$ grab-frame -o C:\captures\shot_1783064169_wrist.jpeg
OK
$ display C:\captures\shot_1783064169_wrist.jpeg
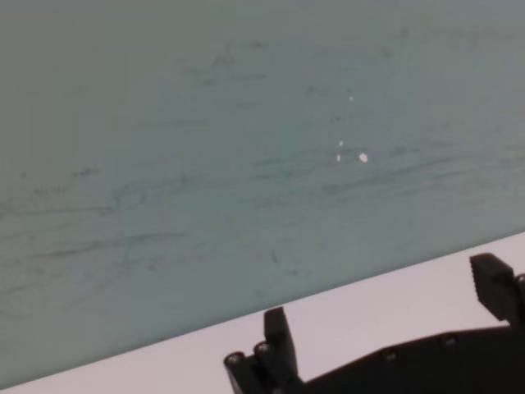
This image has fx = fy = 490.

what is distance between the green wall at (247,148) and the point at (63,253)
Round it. About 7 inches
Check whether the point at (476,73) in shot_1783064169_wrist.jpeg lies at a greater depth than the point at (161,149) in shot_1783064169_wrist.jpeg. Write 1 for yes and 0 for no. 1
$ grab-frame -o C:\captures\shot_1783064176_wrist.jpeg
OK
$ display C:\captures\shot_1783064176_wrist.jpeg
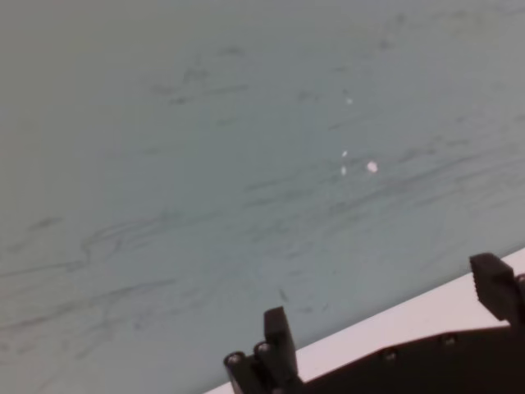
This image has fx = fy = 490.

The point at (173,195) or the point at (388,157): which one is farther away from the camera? The point at (388,157)
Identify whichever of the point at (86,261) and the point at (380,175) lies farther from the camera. The point at (380,175)
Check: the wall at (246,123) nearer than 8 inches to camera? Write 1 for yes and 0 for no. 0
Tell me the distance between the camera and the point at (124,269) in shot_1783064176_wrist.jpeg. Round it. About 14 inches
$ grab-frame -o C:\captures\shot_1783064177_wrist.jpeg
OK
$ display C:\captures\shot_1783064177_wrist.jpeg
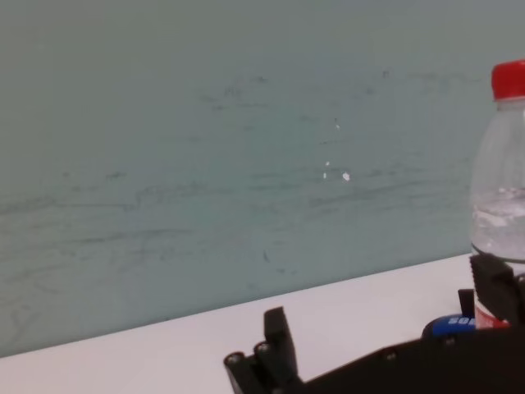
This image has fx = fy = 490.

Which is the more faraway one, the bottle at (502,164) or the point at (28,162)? The point at (28,162)
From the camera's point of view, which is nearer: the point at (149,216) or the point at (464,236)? The point at (149,216)
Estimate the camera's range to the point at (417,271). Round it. About 23 inches
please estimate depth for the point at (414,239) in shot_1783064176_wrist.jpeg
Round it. About 17 inches
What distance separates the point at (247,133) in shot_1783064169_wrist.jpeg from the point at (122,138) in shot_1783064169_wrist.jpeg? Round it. About 4 inches
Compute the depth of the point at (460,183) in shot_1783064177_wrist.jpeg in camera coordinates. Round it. About 24 inches
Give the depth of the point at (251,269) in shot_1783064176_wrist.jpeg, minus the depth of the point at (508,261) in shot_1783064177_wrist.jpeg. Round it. 5 inches
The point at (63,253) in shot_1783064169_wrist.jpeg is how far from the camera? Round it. About 16 inches
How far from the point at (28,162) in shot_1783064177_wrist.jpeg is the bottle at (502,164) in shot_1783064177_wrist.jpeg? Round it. About 16 inches
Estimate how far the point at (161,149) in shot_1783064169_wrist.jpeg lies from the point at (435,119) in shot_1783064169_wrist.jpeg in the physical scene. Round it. About 11 inches
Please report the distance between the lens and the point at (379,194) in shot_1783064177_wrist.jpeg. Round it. About 23 inches
